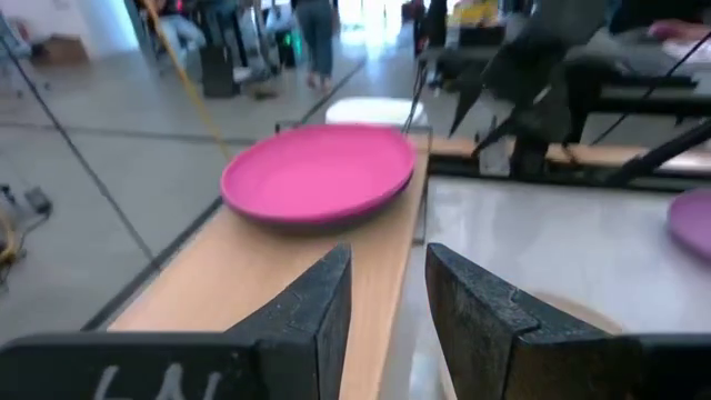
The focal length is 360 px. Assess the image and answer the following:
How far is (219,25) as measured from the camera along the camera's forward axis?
3452 mm

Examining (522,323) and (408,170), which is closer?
(522,323)

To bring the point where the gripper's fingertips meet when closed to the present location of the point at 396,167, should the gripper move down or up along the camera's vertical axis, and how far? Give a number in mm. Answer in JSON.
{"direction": "up", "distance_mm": 57}

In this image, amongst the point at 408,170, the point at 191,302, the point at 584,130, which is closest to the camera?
the point at 191,302

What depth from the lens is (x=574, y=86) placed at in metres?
0.820

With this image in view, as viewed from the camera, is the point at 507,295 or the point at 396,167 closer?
the point at 507,295

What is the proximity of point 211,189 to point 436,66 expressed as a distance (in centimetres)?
169.6

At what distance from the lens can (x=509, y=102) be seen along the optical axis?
40.4cm

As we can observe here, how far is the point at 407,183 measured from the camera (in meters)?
0.350

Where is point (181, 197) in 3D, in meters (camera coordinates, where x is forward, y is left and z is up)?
(2.150, 1.061, 0.035)

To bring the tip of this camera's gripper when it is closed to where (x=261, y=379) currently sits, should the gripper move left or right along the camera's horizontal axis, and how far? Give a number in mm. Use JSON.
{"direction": "left", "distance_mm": 20}

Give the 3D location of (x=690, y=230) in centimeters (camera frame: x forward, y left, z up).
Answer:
(49.7, -46.4, -3.8)

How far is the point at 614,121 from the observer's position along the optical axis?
2.780ft

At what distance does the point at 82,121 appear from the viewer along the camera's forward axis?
10.722 ft

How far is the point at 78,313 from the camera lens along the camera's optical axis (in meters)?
1.449

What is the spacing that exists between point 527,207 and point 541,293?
201 mm

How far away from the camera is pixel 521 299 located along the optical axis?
69 mm

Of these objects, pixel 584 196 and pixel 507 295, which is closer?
pixel 507 295

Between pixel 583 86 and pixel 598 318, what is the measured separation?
2.109ft

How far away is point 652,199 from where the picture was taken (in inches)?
22.67

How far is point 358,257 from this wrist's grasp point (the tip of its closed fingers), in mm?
189

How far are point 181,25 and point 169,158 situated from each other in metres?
1.685

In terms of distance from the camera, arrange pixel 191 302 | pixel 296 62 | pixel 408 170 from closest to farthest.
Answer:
pixel 191 302 < pixel 408 170 < pixel 296 62

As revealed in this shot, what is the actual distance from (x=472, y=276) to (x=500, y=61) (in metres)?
0.366

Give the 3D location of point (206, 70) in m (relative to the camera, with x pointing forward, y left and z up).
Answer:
(3.497, 1.490, 1.297)

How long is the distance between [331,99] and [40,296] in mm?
2636

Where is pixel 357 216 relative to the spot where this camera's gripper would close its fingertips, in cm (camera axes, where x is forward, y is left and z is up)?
(21.3, 1.1, 0.7)
